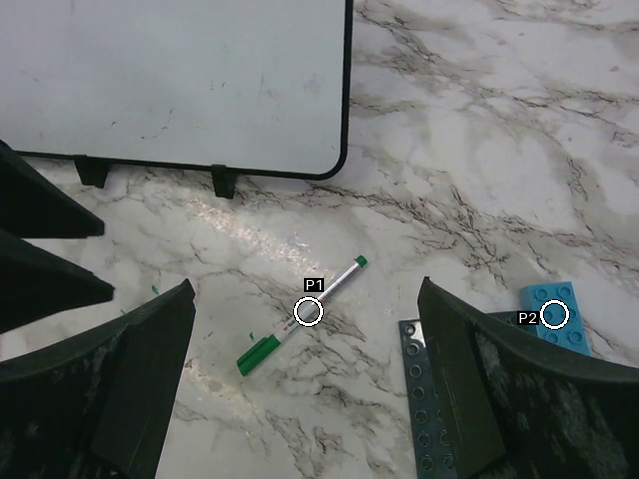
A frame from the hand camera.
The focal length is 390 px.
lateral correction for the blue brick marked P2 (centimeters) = right by 17.3
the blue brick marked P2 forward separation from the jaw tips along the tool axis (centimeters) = 5.7
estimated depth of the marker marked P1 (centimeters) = 32.9
